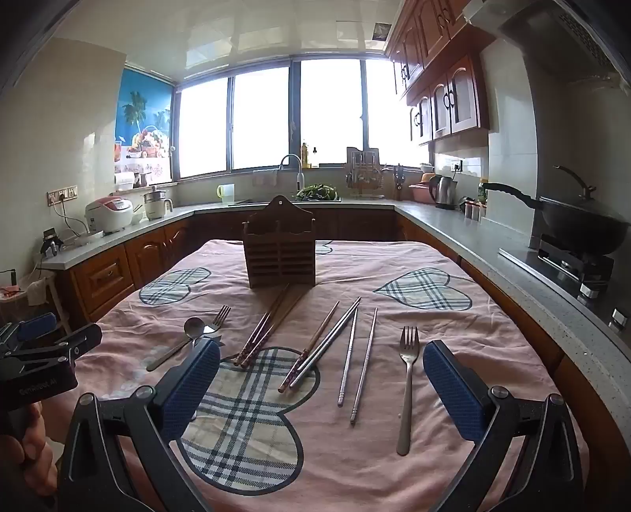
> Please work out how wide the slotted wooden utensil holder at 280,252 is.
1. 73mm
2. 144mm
2.
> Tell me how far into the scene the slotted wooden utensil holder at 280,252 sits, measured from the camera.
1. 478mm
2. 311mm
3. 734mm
1.
